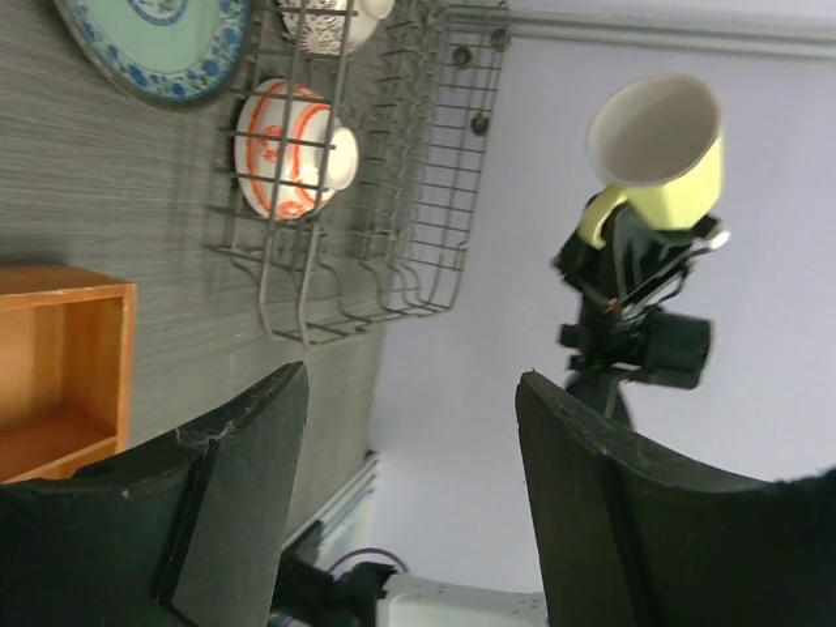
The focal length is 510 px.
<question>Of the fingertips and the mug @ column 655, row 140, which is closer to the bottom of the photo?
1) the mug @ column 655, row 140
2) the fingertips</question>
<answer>2</answer>
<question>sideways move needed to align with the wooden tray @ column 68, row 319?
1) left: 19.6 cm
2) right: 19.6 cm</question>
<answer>1</answer>
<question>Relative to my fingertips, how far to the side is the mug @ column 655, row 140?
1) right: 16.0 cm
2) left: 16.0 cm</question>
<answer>1</answer>
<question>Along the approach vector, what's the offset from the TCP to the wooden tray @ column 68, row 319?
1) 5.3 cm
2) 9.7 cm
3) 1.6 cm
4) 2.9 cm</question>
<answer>2</answer>
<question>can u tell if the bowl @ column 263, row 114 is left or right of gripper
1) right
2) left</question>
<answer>2</answer>
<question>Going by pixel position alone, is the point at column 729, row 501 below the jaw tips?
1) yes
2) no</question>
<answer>1</answer>
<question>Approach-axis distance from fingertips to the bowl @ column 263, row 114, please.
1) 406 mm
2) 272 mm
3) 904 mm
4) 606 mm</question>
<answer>2</answer>
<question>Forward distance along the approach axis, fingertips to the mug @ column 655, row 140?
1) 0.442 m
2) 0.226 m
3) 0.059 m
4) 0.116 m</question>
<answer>2</answer>
